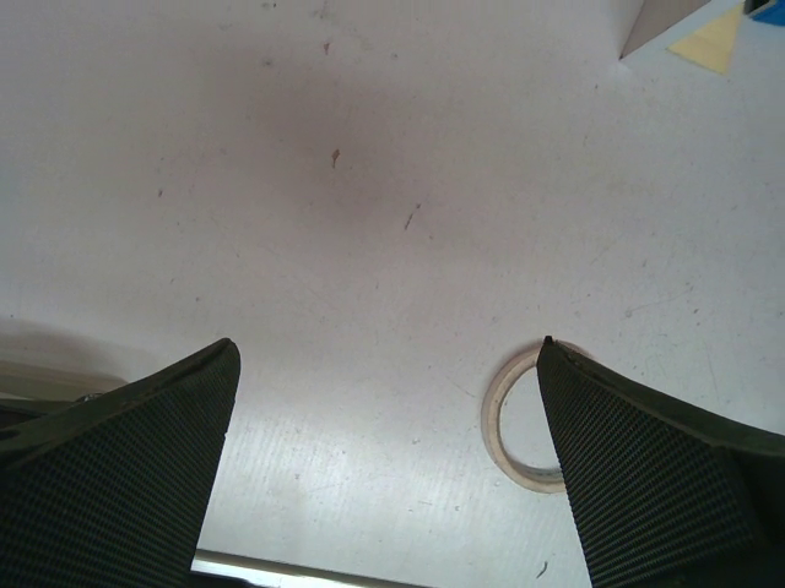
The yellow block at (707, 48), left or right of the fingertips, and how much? Right: 21.8 centimetres.
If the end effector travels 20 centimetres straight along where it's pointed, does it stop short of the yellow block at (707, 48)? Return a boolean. True
